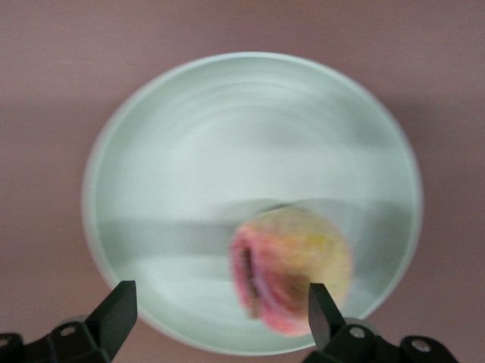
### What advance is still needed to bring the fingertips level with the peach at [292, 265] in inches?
approximately 0.8 inches

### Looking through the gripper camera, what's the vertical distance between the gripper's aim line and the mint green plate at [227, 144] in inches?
up 3.2 inches

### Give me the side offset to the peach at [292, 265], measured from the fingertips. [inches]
right 1.6 inches

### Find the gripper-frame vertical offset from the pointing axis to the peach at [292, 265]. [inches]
up 0.2 inches

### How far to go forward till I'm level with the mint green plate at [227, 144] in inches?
approximately 2.1 inches

